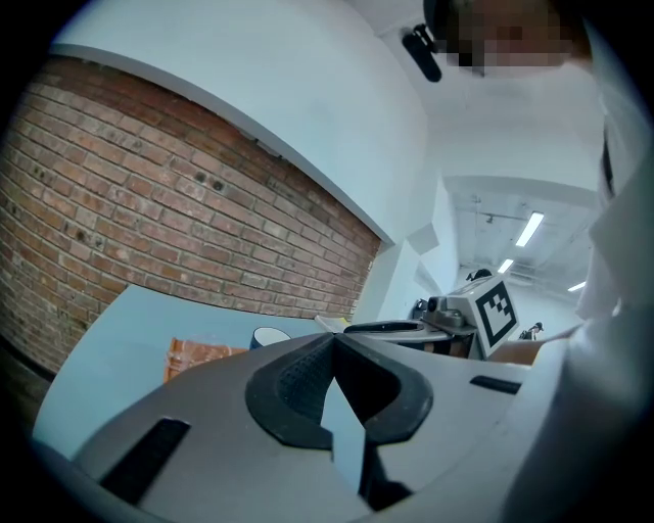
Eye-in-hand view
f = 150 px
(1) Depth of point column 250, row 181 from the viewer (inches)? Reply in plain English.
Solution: The z-distance from the camera to point column 250, row 181 is 20 inches.
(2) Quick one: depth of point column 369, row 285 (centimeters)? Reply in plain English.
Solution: The range from the camera to point column 369, row 285 is 111 centimeters.
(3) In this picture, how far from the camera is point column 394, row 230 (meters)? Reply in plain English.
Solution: Point column 394, row 230 lies at roughly 1.00 meters from the camera.
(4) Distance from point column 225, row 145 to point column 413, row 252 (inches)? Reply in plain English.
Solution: The distance separating point column 413, row 252 and point column 225, row 145 is roughly 52 inches.
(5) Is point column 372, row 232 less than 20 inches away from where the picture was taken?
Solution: No.
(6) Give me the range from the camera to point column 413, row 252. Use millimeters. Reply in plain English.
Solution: The distance from the camera to point column 413, row 252 is 1154 millimeters.
